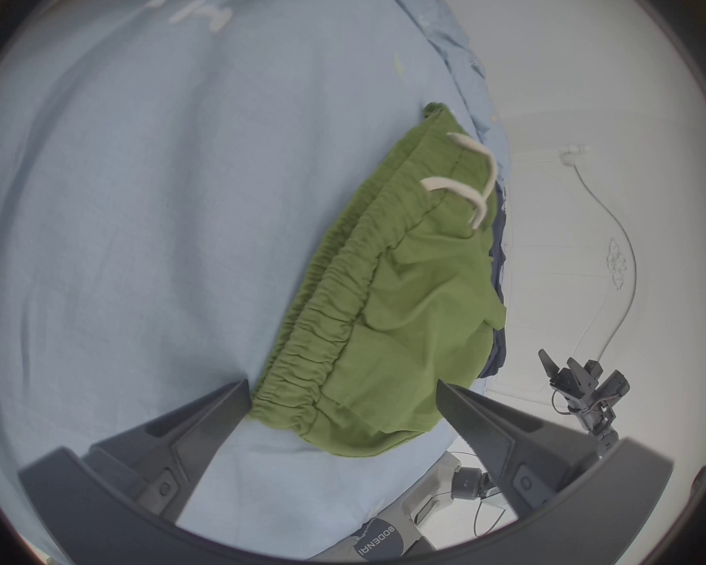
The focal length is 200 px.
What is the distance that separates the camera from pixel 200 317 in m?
0.065

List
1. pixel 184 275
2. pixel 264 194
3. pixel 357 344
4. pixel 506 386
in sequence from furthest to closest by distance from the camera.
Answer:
1. pixel 506 386
2. pixel 357 344
3. pixel 264 194
4. pixel 184 275

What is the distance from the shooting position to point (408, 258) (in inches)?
4.71

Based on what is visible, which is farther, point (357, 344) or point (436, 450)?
point (436, 450)

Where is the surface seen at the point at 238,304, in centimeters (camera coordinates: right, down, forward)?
(-4.7, 0.9, 7.6)

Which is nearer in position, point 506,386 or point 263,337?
point 263,337

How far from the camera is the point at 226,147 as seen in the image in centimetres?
6.6

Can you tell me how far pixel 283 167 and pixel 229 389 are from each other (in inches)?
3.92

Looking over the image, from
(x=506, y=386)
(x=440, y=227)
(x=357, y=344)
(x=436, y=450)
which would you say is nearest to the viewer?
(x=357, y=344)

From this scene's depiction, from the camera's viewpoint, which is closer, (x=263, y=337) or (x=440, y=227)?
(x=263, y=337)

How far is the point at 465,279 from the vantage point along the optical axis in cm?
14.4

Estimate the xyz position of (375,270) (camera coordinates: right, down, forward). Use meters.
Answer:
(0.012, -0.006, 0.109)

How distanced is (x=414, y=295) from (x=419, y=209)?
5.1cm

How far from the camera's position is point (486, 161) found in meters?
0.132

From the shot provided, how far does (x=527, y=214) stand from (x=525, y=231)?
9.8cm

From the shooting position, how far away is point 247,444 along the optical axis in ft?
0.246

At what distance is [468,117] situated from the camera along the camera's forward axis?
0.423m

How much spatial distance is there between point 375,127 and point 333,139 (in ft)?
0.172

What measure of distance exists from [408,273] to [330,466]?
145mm

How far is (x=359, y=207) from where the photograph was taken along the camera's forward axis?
108 mm

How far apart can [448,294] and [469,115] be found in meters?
0.632

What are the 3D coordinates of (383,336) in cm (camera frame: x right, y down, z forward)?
(1.6, 2.9, 10.8)

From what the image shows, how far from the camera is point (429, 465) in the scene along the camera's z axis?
32.4 cm
